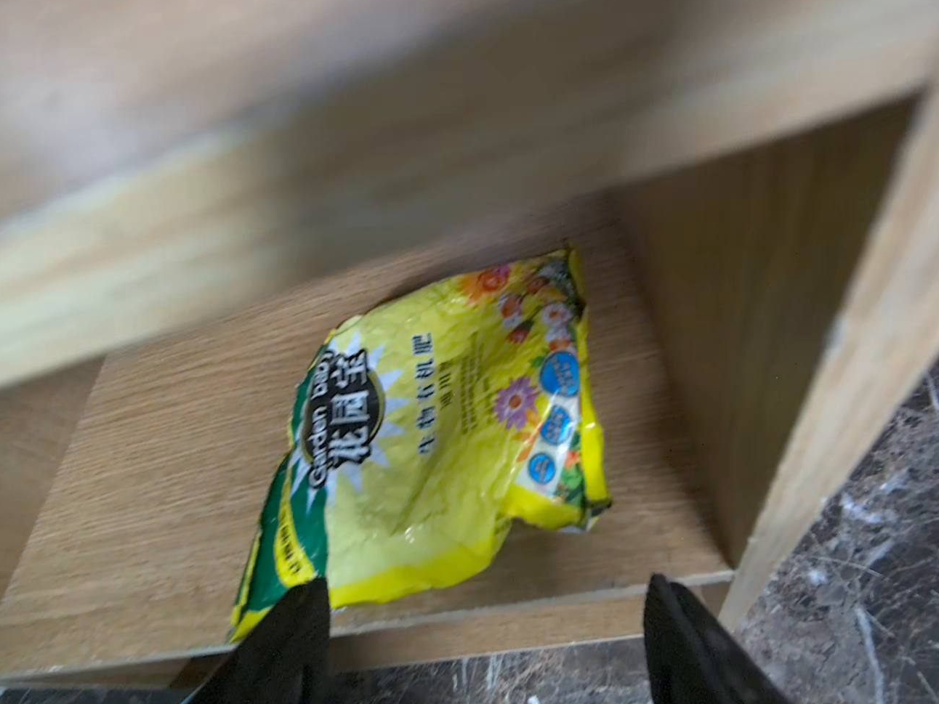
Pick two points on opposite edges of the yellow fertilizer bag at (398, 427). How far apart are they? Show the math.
Actual span ≈ 9.2 cm
Endpoints: (369, 312), (440, 587)
Span in the image = √((440 − 369)² + (587 − 312)²) = 284 px
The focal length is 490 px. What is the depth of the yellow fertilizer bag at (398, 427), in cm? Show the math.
Distance = focal length × actual span / span in the image = 490 × 9.2 / 284 = 15.9 cm
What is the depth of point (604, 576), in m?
0.14
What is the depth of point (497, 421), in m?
0.14
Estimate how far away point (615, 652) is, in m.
0.28
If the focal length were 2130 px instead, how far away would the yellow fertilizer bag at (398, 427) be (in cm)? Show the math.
Distance = focal length × actual span / span in the image = 2130 × 9.2 / 284 = 69.0 cm
